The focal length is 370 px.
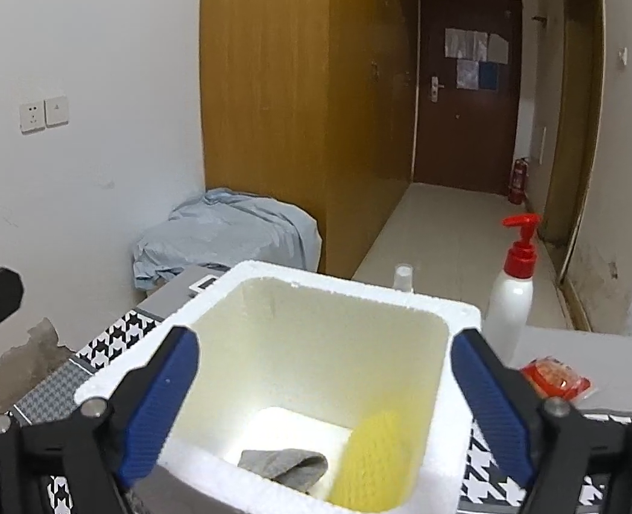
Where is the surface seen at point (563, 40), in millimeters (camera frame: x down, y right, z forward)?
(-1490, 1748, 1832)

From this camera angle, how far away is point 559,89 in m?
2.029

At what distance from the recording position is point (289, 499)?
0.114 metres

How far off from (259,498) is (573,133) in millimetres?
2748

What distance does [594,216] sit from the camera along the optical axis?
4.817ft

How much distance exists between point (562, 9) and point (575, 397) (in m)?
2.817

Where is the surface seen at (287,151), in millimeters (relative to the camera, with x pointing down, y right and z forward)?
(-408, -110, 1390)

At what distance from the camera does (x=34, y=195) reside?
2.729 feet

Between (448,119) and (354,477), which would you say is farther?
(448,119)

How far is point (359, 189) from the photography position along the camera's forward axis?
1858mm

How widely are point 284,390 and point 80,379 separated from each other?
0.835 ft

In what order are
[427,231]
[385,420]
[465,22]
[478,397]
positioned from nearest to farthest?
[478,397] → [385,420] → [427,231] → [465,22]

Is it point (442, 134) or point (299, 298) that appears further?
point (442, 134)

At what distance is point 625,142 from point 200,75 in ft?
6.136

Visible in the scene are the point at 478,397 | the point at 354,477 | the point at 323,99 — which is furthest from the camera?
the point at 323,99

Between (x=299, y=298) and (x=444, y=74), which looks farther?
(x=444, y=74)

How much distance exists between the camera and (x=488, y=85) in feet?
9.860

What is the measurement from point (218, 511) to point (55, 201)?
1122 mm

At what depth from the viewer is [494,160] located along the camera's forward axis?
3.299 metres

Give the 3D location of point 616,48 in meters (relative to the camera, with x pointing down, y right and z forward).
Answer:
(-0.938, 1.402, 1.075)

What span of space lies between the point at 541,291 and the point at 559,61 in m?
1.710

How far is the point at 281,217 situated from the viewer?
137.5 centimetres

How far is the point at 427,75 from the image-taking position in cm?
319.6
